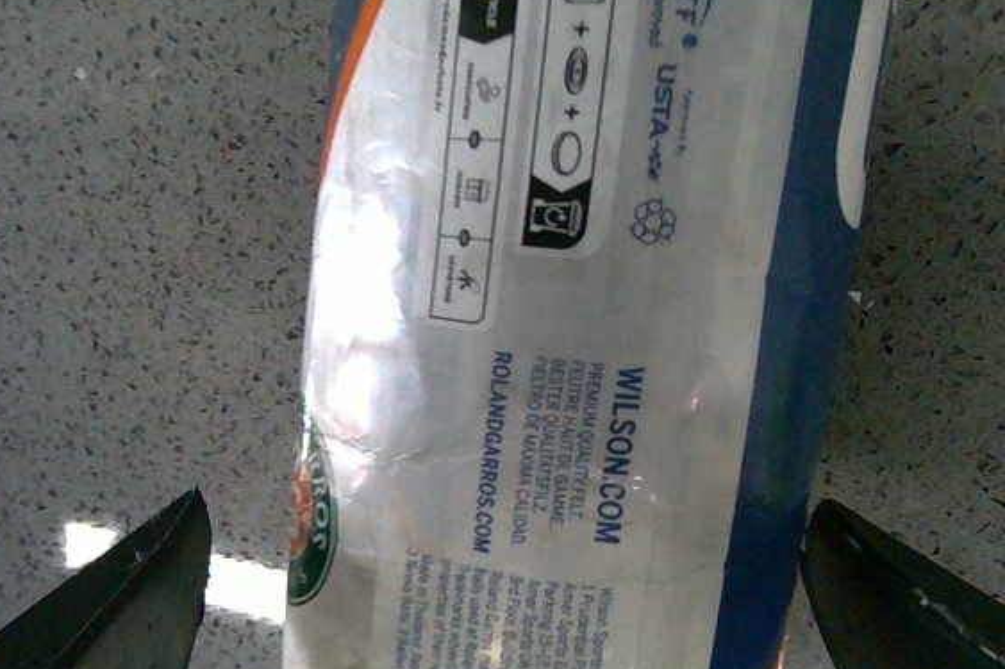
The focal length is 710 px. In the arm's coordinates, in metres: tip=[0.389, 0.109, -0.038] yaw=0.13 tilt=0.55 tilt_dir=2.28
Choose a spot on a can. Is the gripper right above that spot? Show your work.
Can: pixel (577, 350)
Where the gripper would land: (490, 515)
Gap right in the image ≈ 0.013 m
Gap up in the image ≈ 0.025 m
Image right, in the arm's axes = (cos(yaw), sin(yaw)) = (cos(0.13), sin(0.13)) = (0.992, 0.130)
Image up, in the arm's axes = (-sin(yaw), cos(yaw)) = (-0.130, 0.992)
Move = gap right × image right + gap up × image up = 0.013 × (0.992, 0.130) + 0.025 × (-0.130, 0.992) = (0.010, 0.026) m
New position = tip + move = (0.389, 0.109) + (0.010, 0.026) = (0.399, 0.135) m
Distance to move = √(0.010² + 0.026²) = 0.028 m
Lined up (within 0.02 m)? 0.028 ≥ 0.02, so no
